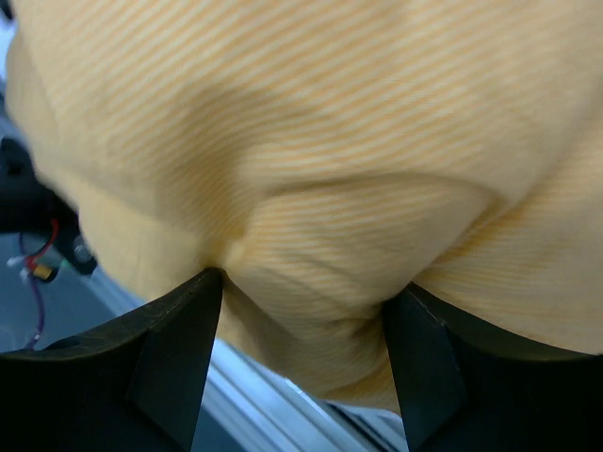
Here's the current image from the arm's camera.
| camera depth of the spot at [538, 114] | 3.4 inches |
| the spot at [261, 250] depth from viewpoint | 4.3 inches |
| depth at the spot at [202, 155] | 4.1 inches |
